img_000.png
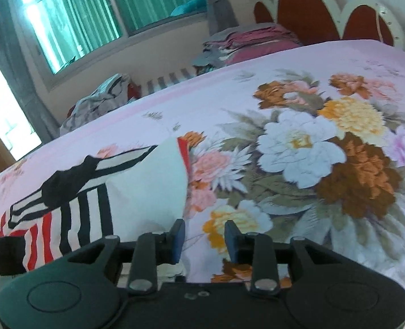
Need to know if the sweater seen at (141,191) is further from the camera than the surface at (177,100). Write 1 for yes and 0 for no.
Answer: 0
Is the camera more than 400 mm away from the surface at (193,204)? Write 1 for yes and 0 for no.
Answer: 0
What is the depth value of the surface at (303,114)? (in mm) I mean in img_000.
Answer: 300 mm
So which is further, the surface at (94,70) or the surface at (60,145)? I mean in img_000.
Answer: the surface at (94,70)
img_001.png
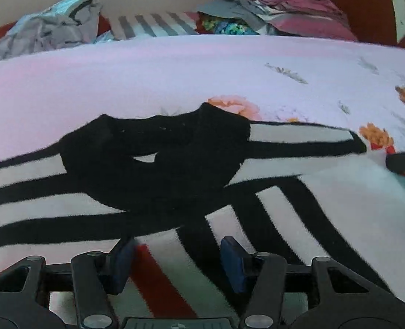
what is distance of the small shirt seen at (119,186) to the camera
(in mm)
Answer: 186 mm
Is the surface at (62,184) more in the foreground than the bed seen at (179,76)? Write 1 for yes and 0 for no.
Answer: 1
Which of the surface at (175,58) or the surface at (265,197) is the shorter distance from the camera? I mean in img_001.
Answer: the surface at (265,197)
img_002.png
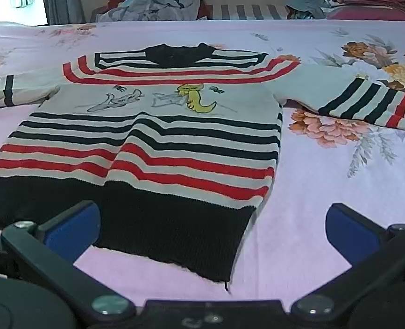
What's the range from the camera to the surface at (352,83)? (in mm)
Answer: 624 mm
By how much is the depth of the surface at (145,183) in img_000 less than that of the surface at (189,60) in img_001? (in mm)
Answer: 77 mm
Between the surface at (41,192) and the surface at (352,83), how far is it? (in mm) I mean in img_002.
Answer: 580 mm
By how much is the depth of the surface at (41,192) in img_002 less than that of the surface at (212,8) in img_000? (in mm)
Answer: 1031 mm
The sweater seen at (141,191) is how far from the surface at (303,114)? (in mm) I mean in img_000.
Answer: 265 mm
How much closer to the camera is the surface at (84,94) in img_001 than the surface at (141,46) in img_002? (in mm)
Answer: 547 mm
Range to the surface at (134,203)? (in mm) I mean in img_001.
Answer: 179 mm
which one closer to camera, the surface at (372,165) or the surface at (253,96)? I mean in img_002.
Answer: the surface at (372,165)
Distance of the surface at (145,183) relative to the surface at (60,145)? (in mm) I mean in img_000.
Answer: 414 mm
